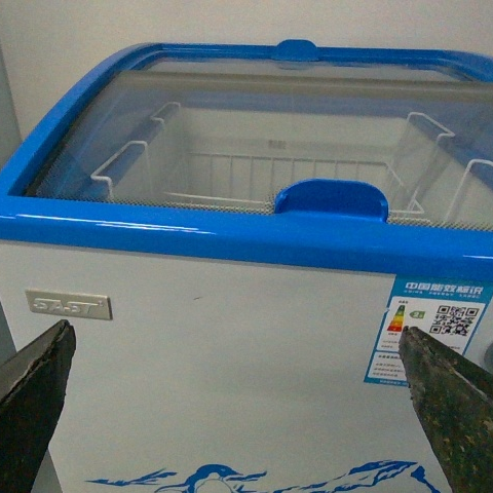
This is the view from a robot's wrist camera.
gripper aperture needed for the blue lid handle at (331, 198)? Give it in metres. 0.025 metres
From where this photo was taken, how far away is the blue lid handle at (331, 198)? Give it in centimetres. 28.3 centimetres
